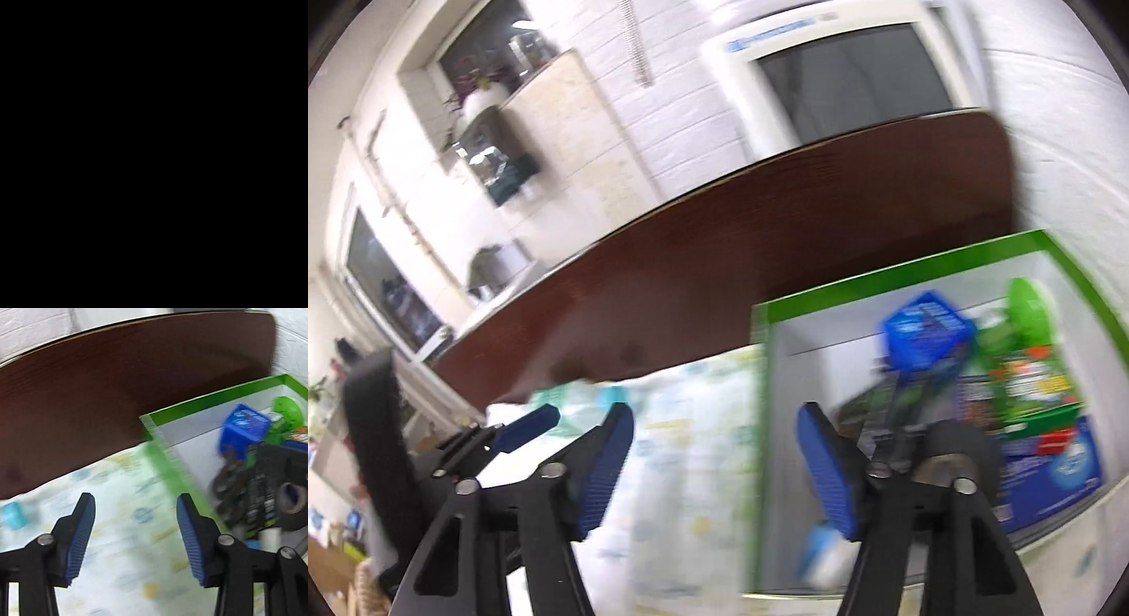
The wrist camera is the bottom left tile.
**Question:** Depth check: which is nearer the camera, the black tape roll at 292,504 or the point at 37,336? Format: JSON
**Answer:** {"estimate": "black tape roll at 292,504"}

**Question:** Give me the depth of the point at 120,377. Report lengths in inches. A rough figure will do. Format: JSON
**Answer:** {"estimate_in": 8}

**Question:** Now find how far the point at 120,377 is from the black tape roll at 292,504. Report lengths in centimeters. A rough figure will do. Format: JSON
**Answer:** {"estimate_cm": 22}

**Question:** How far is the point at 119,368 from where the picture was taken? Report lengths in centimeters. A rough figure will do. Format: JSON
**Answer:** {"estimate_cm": 18}

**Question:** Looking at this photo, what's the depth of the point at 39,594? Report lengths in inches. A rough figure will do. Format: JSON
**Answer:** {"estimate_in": 2}

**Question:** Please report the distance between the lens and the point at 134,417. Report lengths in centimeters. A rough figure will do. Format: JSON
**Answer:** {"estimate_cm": 23}

